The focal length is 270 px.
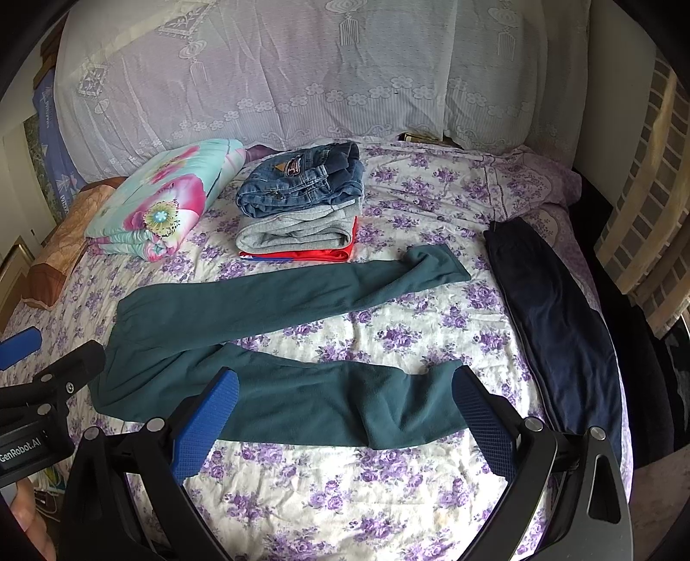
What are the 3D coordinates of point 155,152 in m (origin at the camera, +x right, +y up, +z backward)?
(-0.702, 0.521, -0.687)

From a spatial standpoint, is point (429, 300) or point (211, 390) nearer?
point (211, 390)

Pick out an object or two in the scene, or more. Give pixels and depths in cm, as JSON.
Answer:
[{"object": "floral quilt", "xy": [168, 207], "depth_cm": 48.2}]

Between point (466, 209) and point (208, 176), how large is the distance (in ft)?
2.161

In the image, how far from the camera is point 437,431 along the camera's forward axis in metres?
0.306

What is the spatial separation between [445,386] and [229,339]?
33.5 cm

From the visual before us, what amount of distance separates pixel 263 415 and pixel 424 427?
21.7 cm

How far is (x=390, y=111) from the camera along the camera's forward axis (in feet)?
1.767

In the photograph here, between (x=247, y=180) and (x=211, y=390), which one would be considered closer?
(x=211, y=390)

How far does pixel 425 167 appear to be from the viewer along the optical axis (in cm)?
58.3

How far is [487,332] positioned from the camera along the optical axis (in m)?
0.400

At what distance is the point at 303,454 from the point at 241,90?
855 mm

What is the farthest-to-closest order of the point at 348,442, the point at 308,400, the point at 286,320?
the point at 286,320, the point at 308,400, the point at 348,442

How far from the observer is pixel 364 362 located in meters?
0.381

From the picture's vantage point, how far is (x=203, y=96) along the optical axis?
0.543 meters

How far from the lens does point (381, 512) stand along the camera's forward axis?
241 millimetres

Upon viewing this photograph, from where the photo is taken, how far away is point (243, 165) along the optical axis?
0.729 metres

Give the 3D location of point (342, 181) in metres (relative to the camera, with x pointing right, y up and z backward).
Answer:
(-0.006, 0.188, -0.419)
